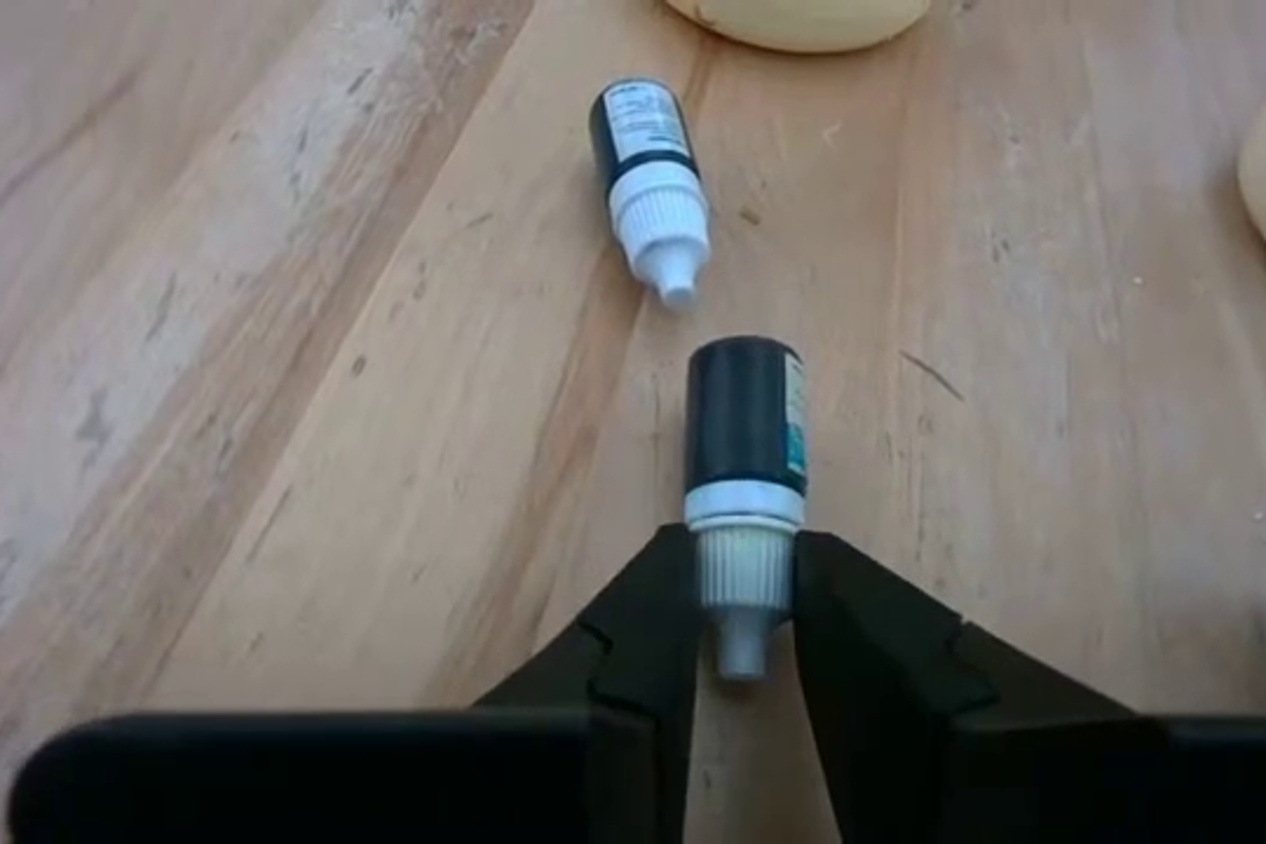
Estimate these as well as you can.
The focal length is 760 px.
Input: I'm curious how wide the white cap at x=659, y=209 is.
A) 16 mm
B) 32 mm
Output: A) 16 mm
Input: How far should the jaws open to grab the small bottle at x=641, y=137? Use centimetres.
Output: 1.7 cm.
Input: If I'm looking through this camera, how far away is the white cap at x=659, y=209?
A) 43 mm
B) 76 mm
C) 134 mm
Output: C) 134 mm
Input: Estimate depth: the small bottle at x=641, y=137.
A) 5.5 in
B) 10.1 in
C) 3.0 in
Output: A) 5.5 in
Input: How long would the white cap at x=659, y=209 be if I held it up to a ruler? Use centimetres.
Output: 2.6 cm.
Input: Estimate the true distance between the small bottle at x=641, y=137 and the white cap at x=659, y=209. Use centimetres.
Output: 1.7 cm.
